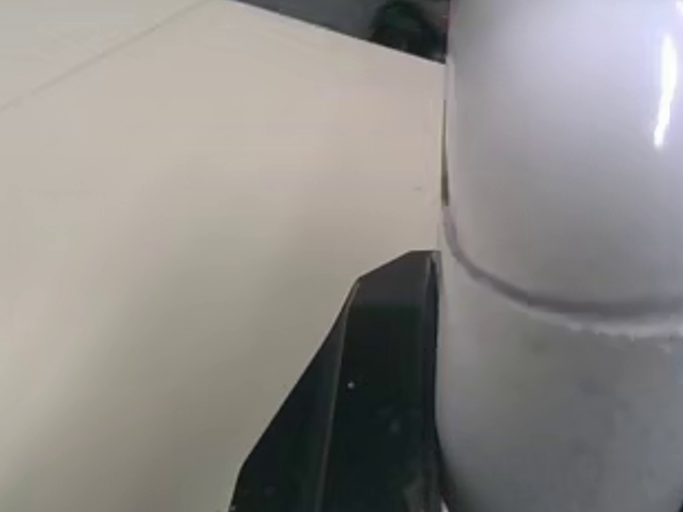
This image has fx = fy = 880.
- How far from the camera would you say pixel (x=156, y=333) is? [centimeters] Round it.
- 28 cm
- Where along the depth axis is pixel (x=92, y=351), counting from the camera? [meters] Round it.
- 0.27 m
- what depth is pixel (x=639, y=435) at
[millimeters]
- 57 mm
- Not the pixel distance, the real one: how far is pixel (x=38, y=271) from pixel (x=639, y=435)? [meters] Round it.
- 0.27 m
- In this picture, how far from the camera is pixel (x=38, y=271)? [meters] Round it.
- 0.30 m
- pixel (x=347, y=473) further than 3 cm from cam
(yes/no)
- Yes
